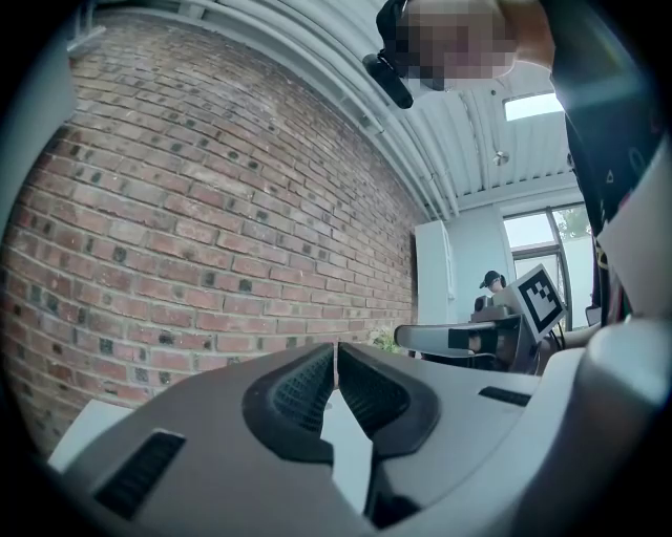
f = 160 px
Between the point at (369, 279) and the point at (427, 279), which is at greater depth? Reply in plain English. Between the point at (369, 279) and the point at (427, 279), the greater distance from the camera belongs to the point at (427, 279).
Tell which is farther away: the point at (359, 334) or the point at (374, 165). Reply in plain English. Checking the point at (359, 334) against the point at (374, 165), the farther from the camera turns out to be the point at (374, 165).
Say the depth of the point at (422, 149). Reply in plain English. The point at (422, 149) sits 129.1 centimeters from the camera.
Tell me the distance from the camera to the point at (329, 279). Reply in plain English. The depth at the point at (329, 279) is 69.7 centimeters.
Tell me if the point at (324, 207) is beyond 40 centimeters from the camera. yep
